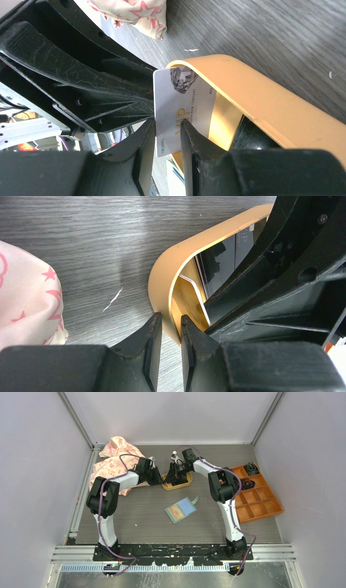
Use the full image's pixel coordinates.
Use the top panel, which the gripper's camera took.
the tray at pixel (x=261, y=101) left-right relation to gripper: right
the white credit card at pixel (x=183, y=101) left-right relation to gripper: right
